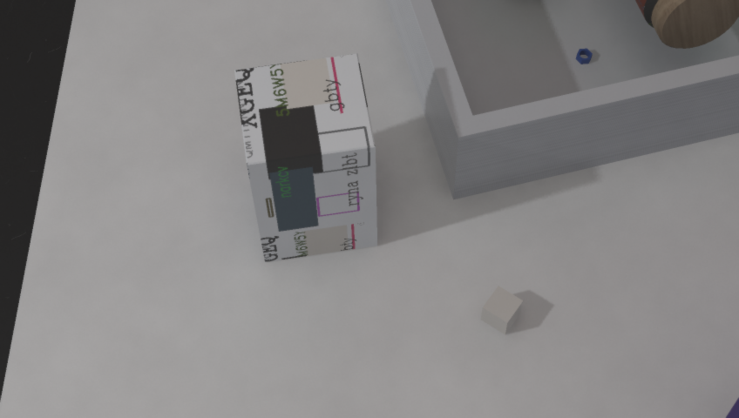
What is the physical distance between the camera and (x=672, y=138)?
2.745 ft

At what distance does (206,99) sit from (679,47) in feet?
1.037

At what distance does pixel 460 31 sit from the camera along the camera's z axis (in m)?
0.895

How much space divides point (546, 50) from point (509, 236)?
14.9cm

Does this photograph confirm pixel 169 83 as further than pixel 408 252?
Yes

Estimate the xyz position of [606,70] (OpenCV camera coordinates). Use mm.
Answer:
(162, -95, 876)

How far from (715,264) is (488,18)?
236 millimetres

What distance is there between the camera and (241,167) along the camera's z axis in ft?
2.775

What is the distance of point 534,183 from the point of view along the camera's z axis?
0.837m

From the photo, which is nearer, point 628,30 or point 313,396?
point 313,396

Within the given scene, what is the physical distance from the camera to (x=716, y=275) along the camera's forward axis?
31.55 inches

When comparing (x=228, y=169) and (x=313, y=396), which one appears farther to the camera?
(x=228, y=169)

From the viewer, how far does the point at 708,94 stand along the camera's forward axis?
0.799 metres

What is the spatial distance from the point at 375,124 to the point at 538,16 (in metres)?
0.145

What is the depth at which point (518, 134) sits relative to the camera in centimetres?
78.1

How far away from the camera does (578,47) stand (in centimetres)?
88.7

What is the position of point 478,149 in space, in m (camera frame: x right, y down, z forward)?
(0.067, -0.037, 0.784)
